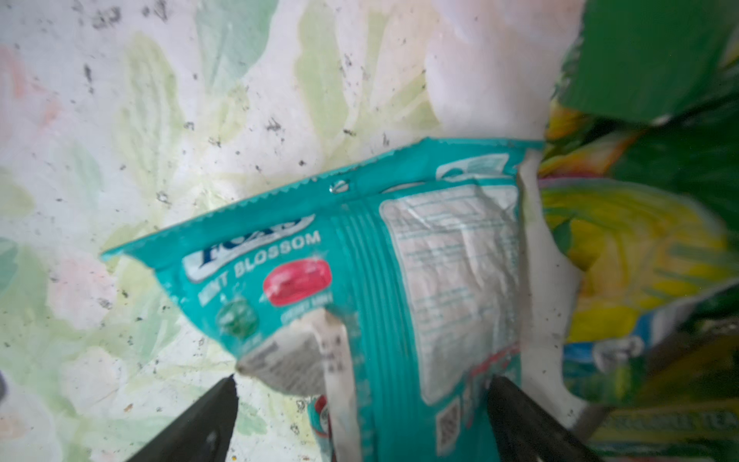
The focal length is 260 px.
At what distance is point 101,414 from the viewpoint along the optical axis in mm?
142

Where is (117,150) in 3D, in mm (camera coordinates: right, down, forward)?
(-103, -37, 109)

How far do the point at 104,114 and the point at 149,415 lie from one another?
0.14 meters

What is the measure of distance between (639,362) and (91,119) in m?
0.20

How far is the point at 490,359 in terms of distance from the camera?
84 millimetres

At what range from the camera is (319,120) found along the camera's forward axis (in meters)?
0.10

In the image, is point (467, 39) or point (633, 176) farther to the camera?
point (467, 39)

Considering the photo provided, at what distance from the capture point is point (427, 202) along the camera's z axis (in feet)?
0.27

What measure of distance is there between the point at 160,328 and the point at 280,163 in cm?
9.9

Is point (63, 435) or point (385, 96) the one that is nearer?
point (385, 96)

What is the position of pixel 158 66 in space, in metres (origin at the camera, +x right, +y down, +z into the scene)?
(-0.080, -0.065, 0.101)

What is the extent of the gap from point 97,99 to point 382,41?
11.6 cm

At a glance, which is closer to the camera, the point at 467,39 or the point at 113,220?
the point at 467,39

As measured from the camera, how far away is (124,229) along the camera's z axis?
0.12m

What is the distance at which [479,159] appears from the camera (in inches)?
3.80

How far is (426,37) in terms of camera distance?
96mm

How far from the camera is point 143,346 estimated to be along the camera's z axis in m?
0.13
